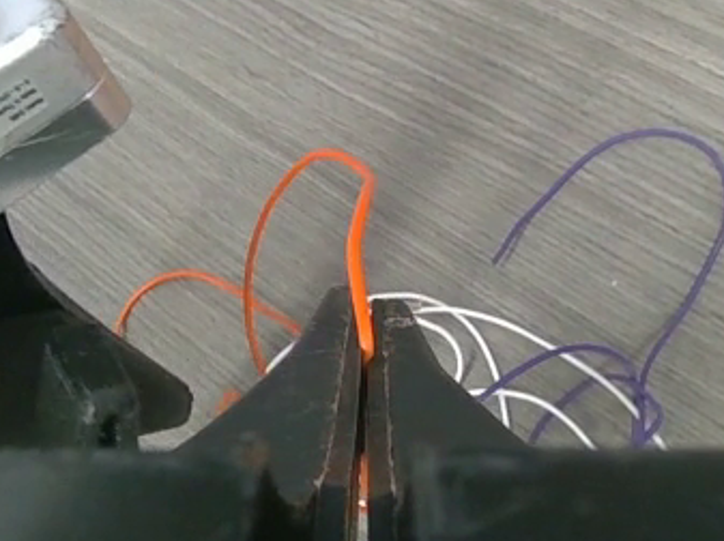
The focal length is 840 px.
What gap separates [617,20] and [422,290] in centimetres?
11.9

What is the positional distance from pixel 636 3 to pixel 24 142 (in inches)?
8.88

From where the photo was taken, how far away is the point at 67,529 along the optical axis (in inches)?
1.29

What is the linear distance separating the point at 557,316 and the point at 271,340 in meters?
0.108

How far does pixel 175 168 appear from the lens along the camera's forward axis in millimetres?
350

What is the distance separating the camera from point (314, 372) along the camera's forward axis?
0.342 ft

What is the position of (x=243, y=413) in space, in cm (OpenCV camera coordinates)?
(-1.3, 1.5, 9.2)

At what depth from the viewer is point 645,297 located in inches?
10.86

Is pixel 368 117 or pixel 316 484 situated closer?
pixel 316 484

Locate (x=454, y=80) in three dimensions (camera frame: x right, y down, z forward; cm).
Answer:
(3.5, -7.1, 31.1)

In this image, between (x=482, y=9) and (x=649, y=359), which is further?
(x=482, y=9)

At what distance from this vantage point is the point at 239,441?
0.273 ft

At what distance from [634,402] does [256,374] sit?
0.138m

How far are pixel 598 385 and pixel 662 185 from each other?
0.230 ft

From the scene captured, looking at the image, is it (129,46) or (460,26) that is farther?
(129,46)

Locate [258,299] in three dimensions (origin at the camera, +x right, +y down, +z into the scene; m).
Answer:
(-0.040, 0.011, 0.327)

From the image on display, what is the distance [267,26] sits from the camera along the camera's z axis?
34.4cm

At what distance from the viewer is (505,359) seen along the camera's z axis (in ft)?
0.950

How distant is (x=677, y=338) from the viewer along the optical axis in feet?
0.888

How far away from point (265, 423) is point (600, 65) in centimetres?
24.1

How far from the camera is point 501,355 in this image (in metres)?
0.290

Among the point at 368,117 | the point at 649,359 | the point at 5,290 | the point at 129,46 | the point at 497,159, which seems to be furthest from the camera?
the point at 129,46

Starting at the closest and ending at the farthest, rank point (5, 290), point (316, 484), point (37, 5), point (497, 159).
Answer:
point (316, 484) < point (37, 5) < point (5, 290) < point (497, 159)
